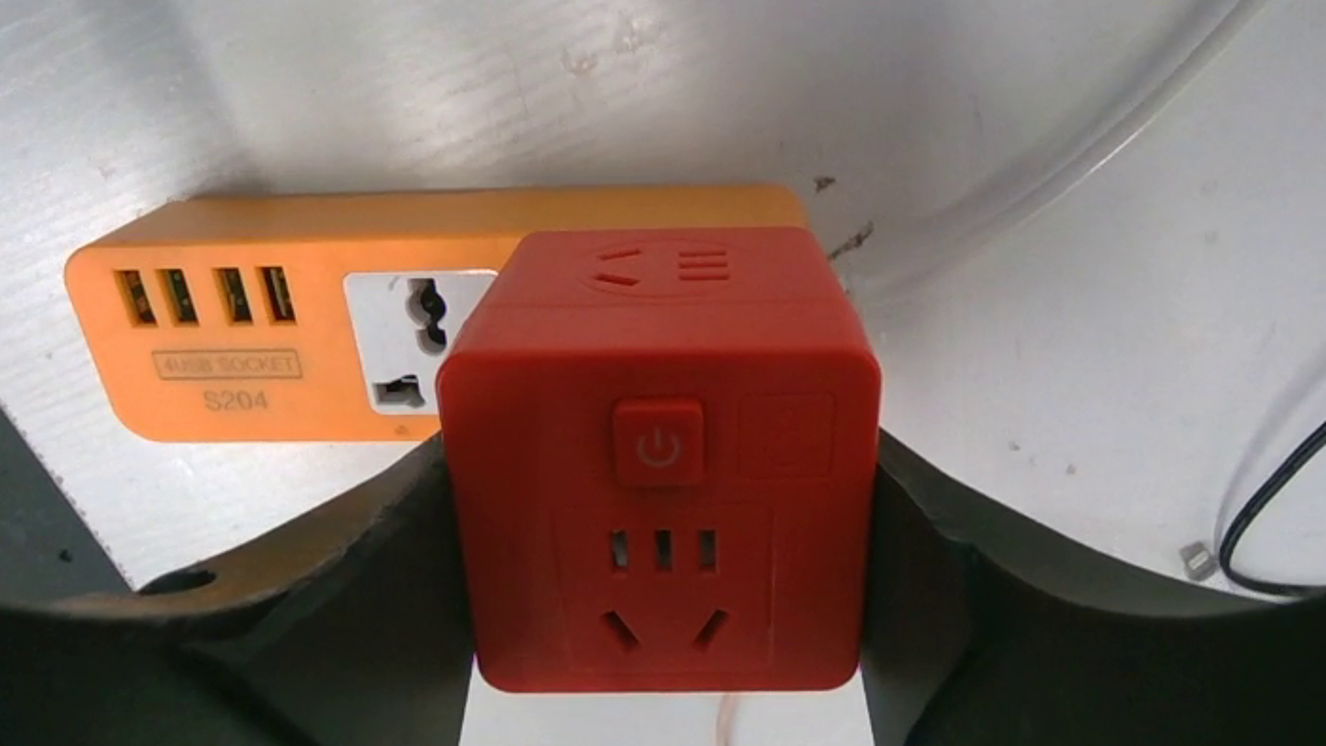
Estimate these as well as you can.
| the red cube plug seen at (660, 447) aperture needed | 2.1 inches |
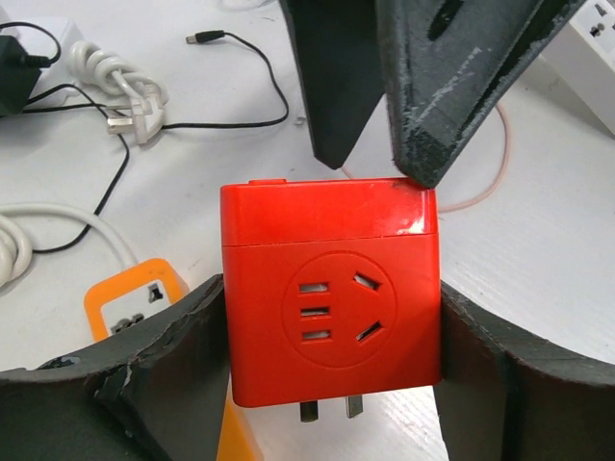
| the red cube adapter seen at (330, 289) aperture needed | 2.3 inches |
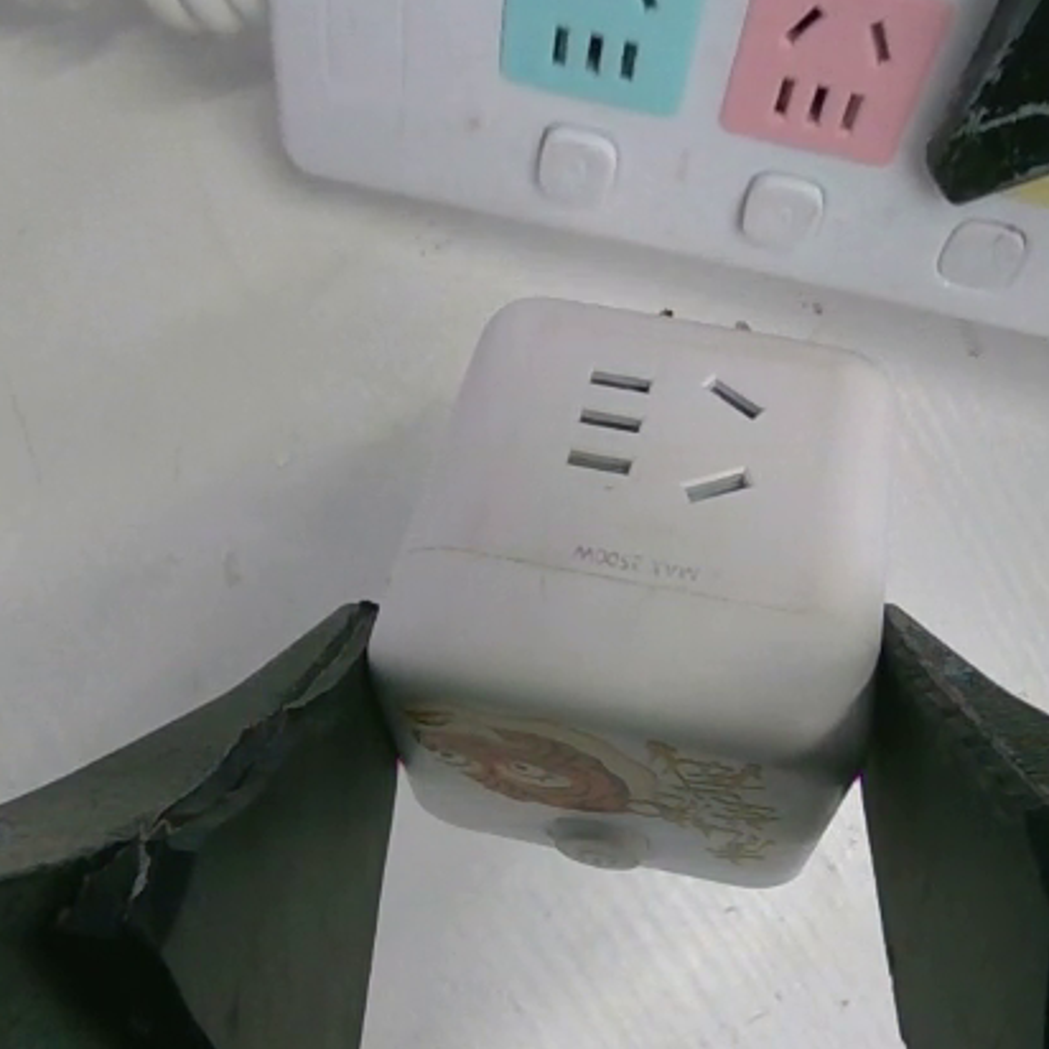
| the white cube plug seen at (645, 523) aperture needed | 2.2 inches |
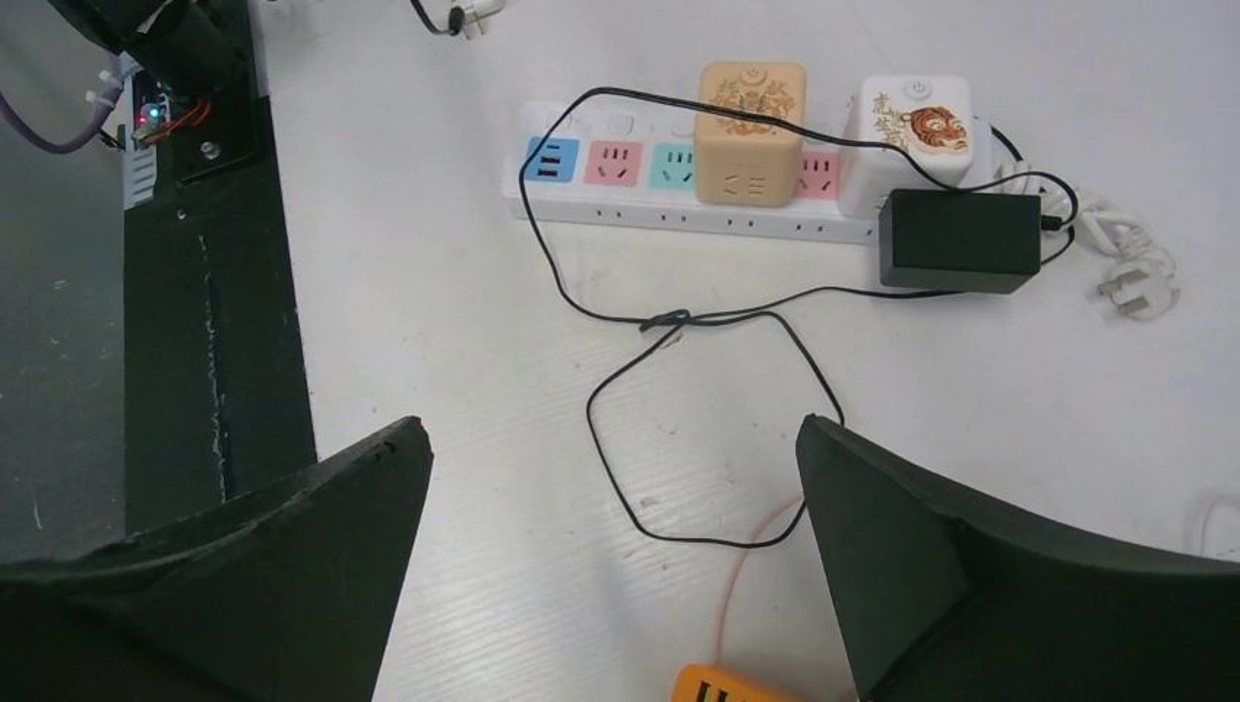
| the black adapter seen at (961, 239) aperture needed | 2.1 inches |
